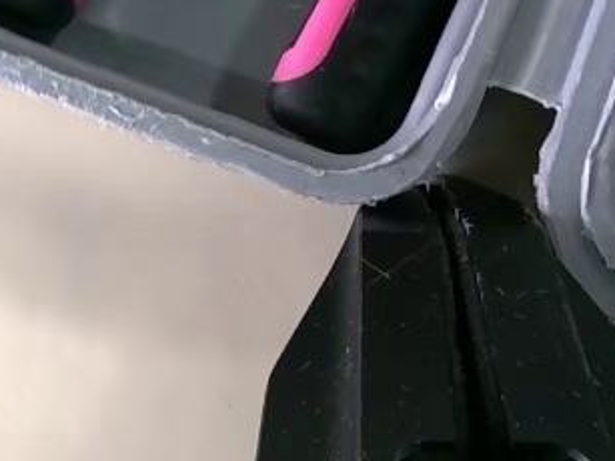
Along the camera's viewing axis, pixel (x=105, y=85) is 0.084m out.
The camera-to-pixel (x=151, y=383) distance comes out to 0.103m.
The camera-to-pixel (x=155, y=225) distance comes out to 0.104m.
